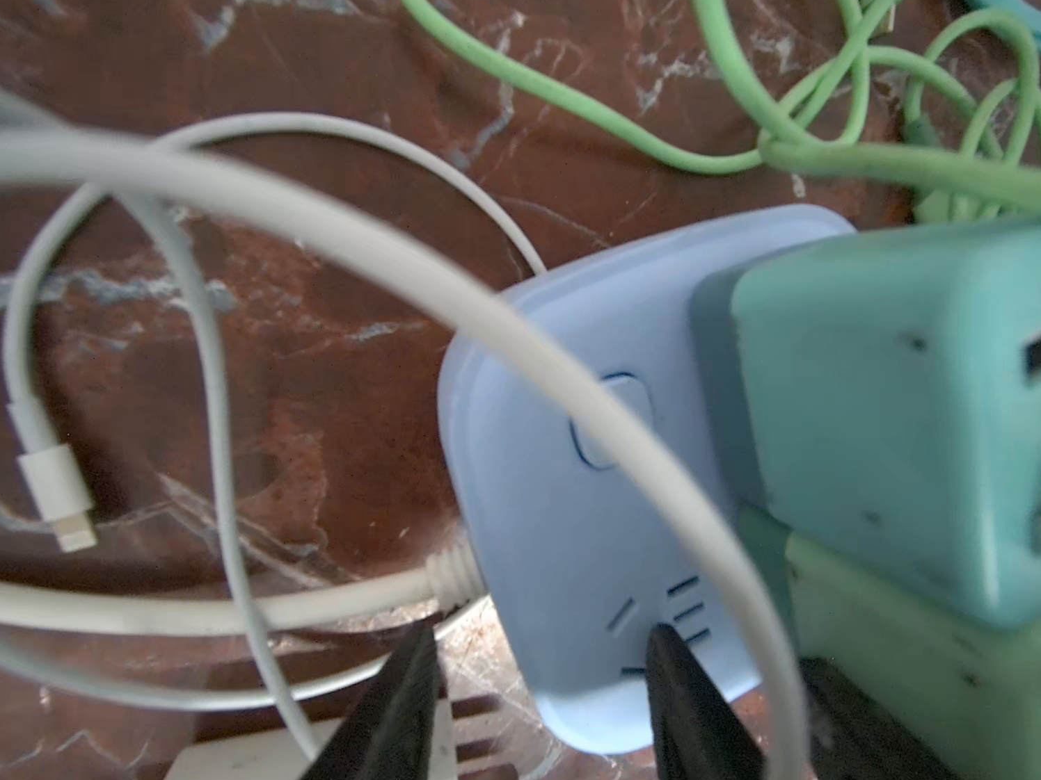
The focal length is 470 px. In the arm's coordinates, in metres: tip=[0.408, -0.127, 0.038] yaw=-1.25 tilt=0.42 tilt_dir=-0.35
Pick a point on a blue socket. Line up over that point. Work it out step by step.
Blue socket: pixel (550, 534)
Where the gripper would land: (538, 656)
Gap right in the picture ≈ 0.000 m
Gap up in the picture ≈ 0.026 m
Picture right, in the arm's axes = (cos(yaw), sin(yaw)) = (cos(-1.25), sin(-1.25)) = (0.315, -0.949)
Picture up, in the arm's axes = (-sin(yaw), cos(yaw)) = (0.949, 0.315)
Move = gap right × picture right + gap up × picture up = 0.000 × (0.315, -0.949) + 0.026 × (0.949, 0.315) = (0.025, 0.008) m
Target = tip + move = (0.408, -0.127) + (0.025, 0.008) = (0.433, -0.119) m
Distance to move = √(0.025² + 0.008²) = 0.026 m
Lined up before the move (within 0.02 m)? 0.026 ≥ 0.02, so no
